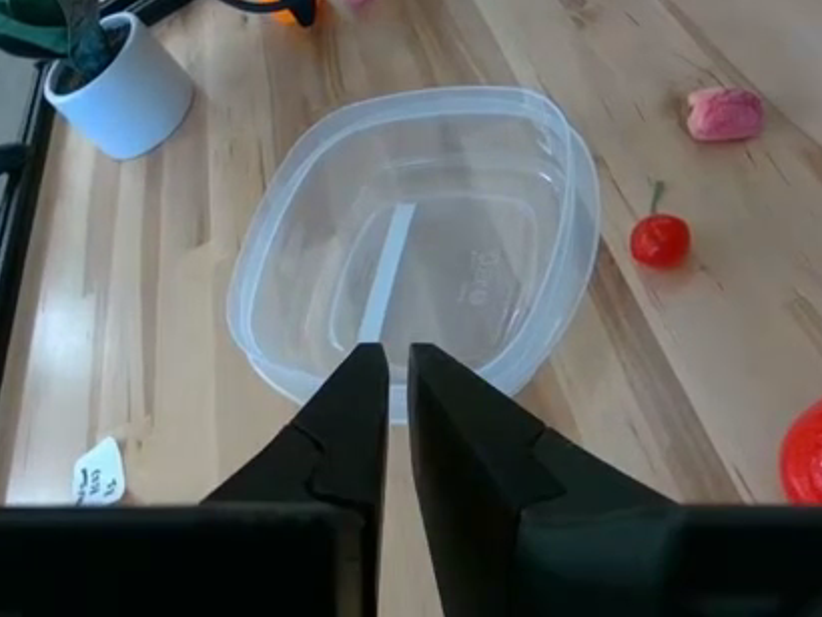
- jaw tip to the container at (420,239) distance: 24.1 cm
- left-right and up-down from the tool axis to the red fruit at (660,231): Right 12.1 cm / down 2.4 cm
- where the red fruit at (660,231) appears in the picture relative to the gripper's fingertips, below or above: Above
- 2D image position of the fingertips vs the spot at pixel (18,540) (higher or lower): Higher
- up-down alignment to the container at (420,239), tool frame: Down 5.0 cm
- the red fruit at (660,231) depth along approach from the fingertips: 16.5 cm
